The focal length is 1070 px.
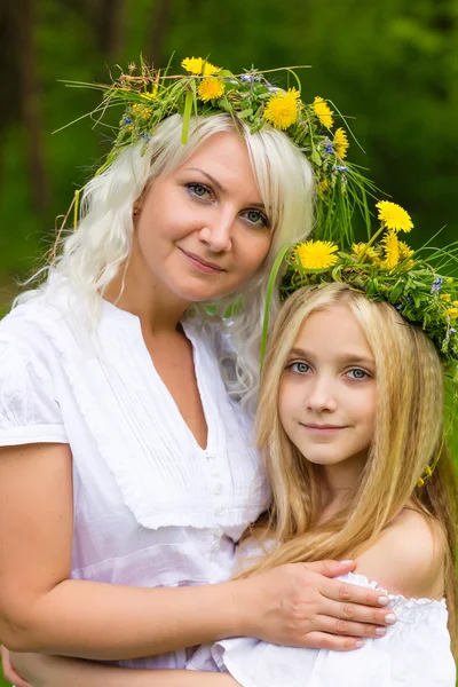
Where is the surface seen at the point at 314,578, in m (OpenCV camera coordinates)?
(0.22, 0.60, 2.70)

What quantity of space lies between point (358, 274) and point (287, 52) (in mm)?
12349

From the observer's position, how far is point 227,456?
3.03m

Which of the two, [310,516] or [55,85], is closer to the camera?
[310,516]

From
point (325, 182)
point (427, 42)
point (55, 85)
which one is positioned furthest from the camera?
point (55, 85)

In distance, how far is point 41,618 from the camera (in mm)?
2676

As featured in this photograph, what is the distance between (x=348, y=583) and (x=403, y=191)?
484 inches

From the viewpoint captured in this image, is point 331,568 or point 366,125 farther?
point 366,125

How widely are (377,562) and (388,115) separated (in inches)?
475

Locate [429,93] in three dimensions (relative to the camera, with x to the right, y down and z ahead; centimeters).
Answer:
(273, -339, 1447)

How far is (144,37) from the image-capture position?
14992mm

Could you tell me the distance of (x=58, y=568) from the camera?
2689 millimetres

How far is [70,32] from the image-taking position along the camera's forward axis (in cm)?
1560

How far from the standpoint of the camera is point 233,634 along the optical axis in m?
2.75

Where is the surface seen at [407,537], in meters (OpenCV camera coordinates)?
(0.46, 0.50, 2.75)

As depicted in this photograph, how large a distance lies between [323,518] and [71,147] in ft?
43.5

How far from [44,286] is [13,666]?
3.71 ft

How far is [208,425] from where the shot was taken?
306cm

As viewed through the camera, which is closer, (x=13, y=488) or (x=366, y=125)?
(x=13, y=488)

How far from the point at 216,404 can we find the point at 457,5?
421 inches

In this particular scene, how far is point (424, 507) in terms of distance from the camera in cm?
292

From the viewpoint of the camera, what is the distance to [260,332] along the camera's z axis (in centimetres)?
337

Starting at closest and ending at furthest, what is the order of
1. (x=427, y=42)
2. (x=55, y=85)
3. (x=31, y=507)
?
(x=31, y=507) → (x=427, y=42) → (x=55, y=85)
